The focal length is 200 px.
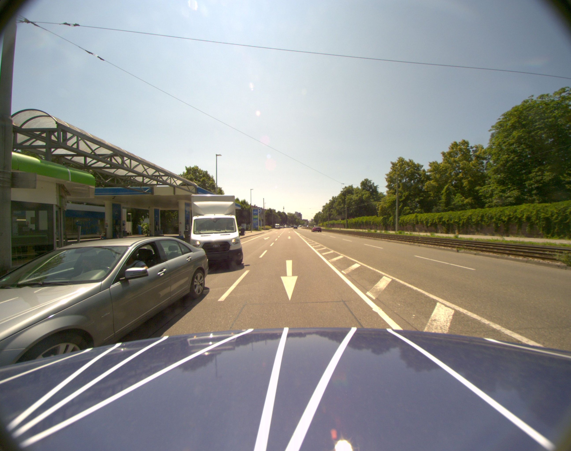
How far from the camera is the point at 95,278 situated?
3.31m

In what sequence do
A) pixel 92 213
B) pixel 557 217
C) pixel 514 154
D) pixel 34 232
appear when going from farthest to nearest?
pixel 92 213 → pixel 514 154 → pixel 557 217 → pixel 34 232

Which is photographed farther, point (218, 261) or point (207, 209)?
point (207, 209)

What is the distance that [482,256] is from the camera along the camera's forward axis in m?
9.36

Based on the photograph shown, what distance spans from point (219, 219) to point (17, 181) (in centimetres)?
610

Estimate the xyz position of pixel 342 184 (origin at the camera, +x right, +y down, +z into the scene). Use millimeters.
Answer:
(6104, -4729, 21990)

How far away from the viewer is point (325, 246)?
14.9m

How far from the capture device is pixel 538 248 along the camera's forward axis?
1211cm

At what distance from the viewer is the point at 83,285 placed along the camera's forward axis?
325 cm

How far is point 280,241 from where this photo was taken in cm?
2066

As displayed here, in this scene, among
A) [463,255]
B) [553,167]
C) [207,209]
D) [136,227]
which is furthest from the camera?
[136,227]

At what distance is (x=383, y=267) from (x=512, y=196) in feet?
76.4

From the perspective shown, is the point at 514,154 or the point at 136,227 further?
the point at 136,227

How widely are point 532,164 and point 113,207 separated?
4571 centimetres

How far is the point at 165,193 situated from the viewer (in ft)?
65.6

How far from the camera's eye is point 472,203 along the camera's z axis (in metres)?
32.3

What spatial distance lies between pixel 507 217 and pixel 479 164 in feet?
65.9

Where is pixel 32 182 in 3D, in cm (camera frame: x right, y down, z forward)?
(-785, -140, 620)

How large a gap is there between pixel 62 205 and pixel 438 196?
46128 mm

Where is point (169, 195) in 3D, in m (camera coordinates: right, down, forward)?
(-11.66, -3.20, 20.04)

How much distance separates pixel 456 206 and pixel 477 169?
814cm

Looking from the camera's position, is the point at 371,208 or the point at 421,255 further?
the point at 371,208

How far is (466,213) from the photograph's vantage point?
23.9 metres
